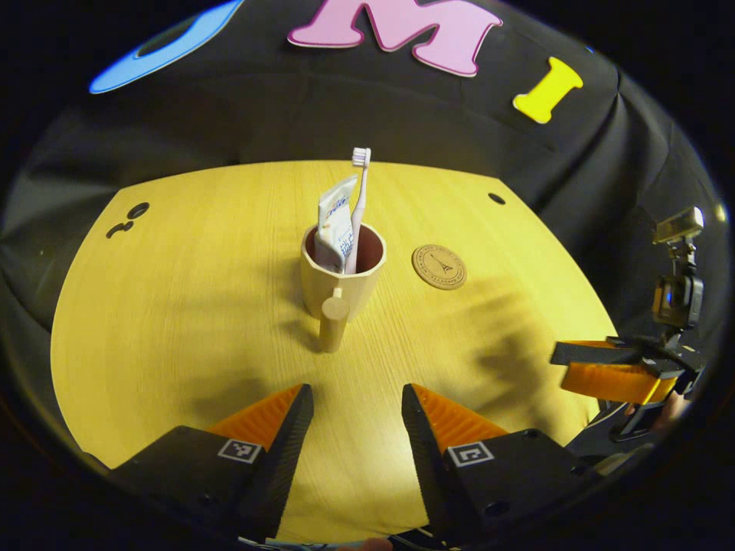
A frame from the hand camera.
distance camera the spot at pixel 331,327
187 mm.
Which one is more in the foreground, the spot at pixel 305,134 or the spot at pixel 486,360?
The spot at pixel 486,360.
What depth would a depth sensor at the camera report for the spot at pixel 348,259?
220 mm.
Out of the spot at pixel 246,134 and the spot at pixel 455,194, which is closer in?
The spot at pixel 246,134.
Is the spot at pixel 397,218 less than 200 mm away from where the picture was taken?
No.
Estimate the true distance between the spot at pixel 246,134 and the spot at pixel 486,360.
591 mm.
